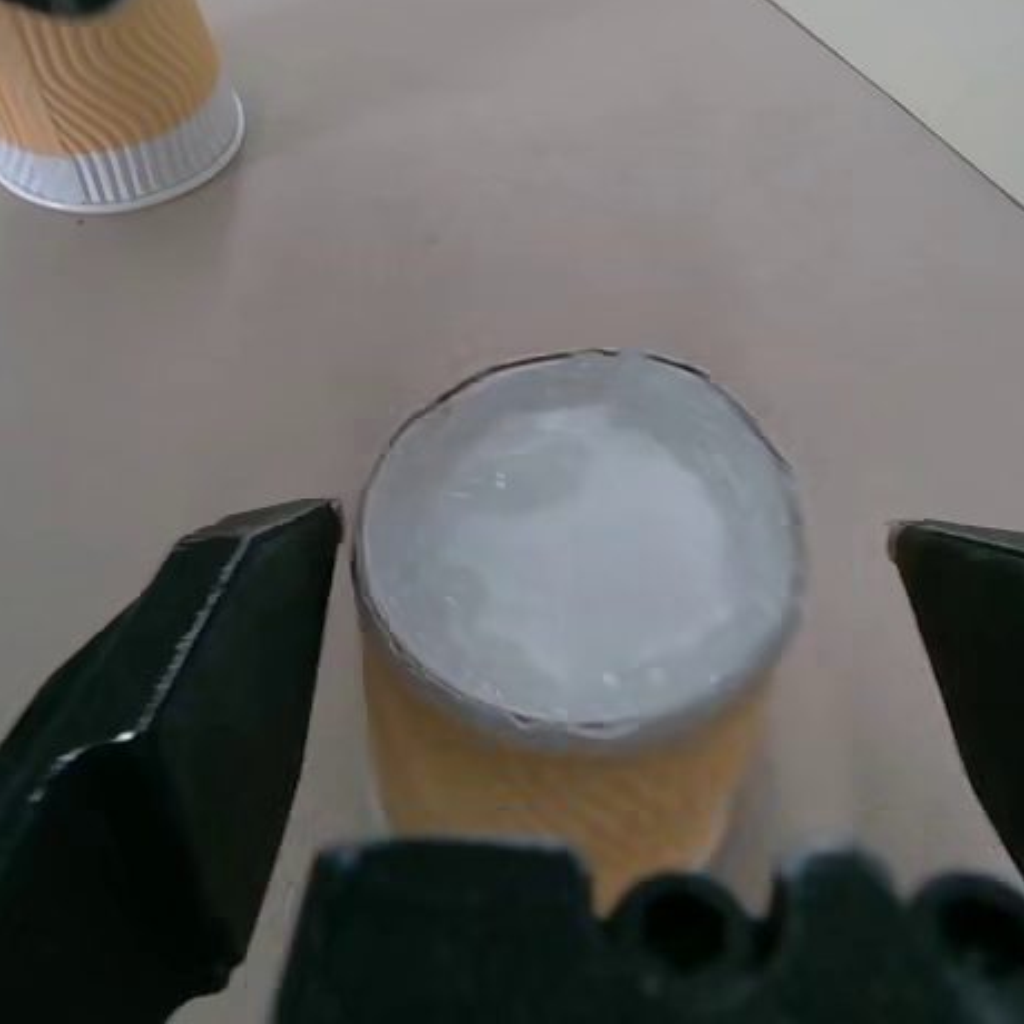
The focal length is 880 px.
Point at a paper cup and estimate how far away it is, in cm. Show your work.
Pixel: (579, 555)
Opposite edges: (360, 544), (766, 677)
Apparent size = √((766 - 360)² + (677 - 544)²) = 427 px
Real size ≈ 4.3 cm
Distance = focal length · real size / apparent size = 880 · 4.3 / 427 = 8.9 cm
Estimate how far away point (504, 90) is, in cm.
28.7
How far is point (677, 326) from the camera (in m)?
0.233
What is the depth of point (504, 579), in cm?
9.0
